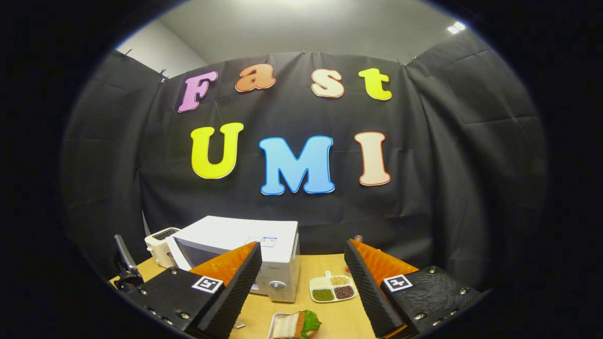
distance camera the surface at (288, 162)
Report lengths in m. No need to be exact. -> About 0.74 m
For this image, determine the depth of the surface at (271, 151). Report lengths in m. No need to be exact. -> About 0.74 m
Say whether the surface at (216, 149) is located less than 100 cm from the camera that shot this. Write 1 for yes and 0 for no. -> 1
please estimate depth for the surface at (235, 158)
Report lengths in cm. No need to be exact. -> About 71 cm
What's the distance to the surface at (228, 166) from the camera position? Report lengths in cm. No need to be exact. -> About 71 cm
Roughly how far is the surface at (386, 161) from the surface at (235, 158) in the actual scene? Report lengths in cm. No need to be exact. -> About 74 cm
